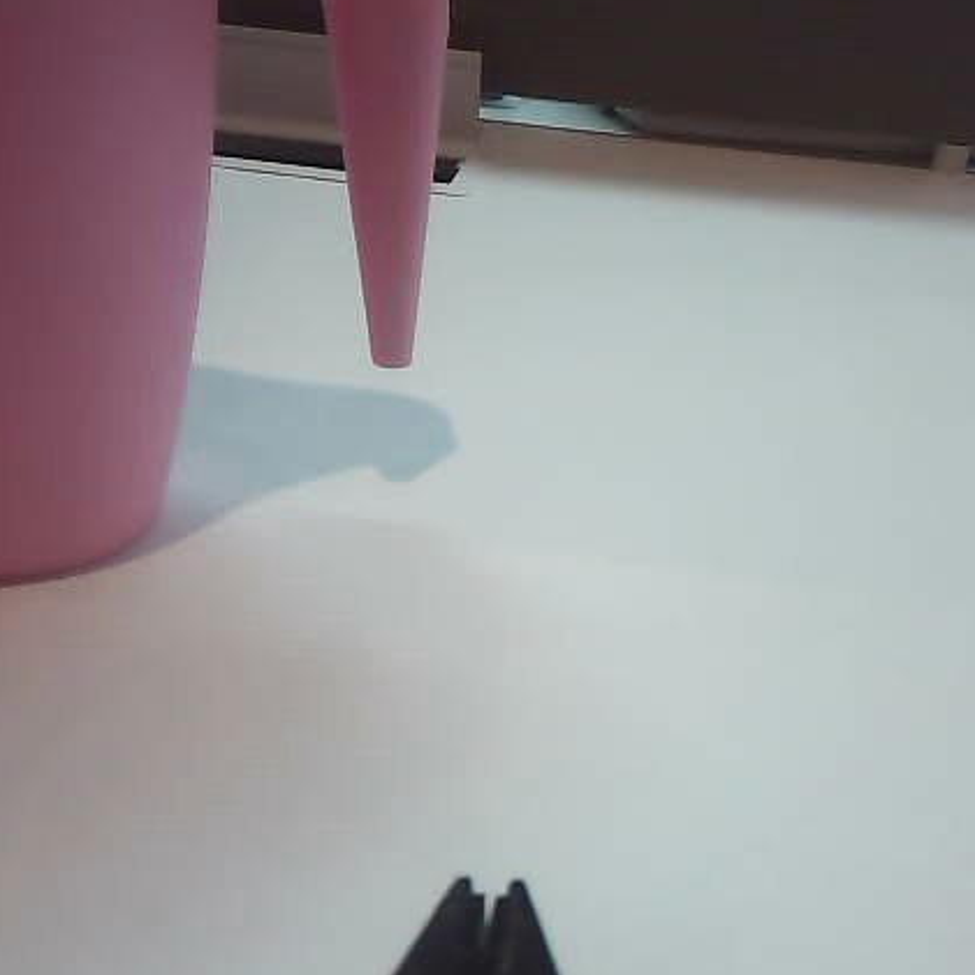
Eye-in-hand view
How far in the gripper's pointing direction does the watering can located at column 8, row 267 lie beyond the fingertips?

about 186 mm

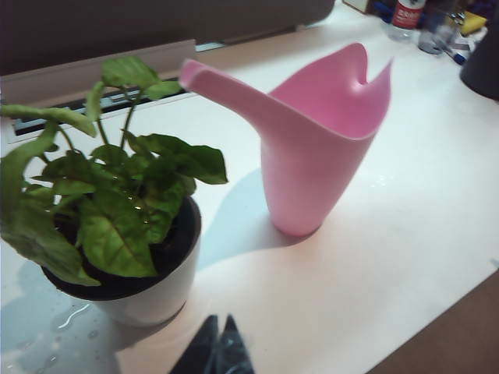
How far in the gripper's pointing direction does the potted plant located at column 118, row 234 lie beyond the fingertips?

about 115 mm

